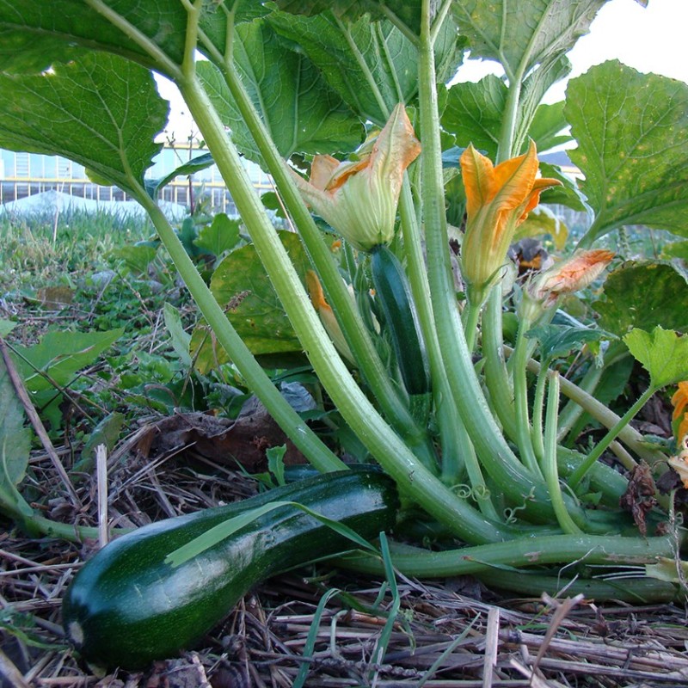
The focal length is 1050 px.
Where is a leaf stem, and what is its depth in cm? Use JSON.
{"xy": [322, 344], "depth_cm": 72.3}
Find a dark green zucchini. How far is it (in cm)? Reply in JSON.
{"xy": [219, 575], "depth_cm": 65.2}
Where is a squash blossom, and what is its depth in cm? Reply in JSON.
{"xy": [495, 211], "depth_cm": 73.6}
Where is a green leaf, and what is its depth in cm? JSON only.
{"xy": [248, 520], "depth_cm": 61.9}
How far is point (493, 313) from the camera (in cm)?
81.4
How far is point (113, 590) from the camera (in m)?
0.623
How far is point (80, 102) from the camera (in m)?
0.789
